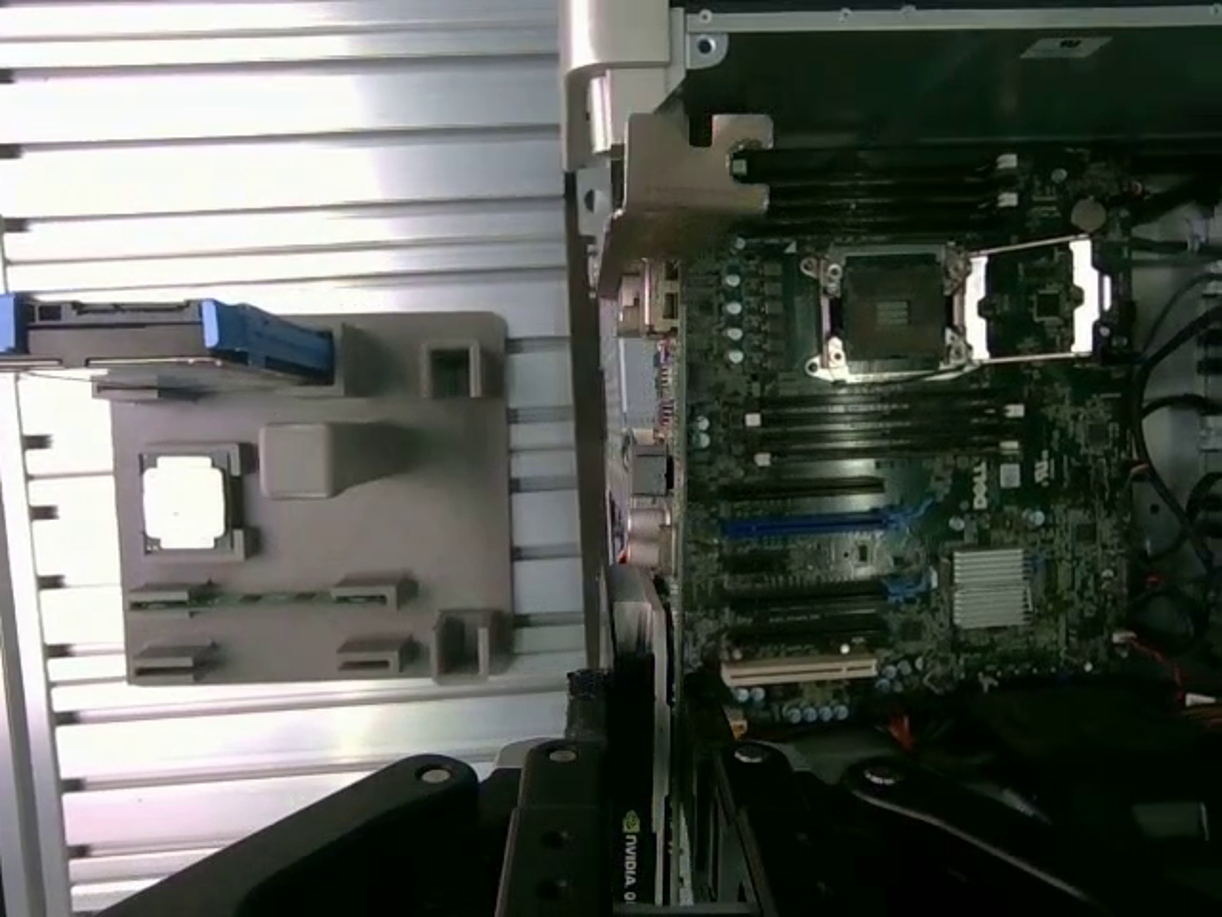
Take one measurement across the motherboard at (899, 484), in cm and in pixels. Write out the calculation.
Real span ≈ 25.7 cm
Edges: (884, 247), (914, 698)
Span in pixels = √((914 − 884)² + (698 − 247)²) = 452 px
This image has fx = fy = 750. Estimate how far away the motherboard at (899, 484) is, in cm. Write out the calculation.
Distance from the camera = focal length × real span / span in pixels = 750 × 25.7 / 452 = 42.6 cm
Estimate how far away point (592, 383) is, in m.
0.41
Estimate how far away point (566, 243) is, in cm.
42.7
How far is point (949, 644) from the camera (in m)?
0.43
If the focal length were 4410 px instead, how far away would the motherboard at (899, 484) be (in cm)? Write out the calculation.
Distance from the camera = focal length × real span / span in pixels = 4410 × 25.7 / 452 = 250.7 cm
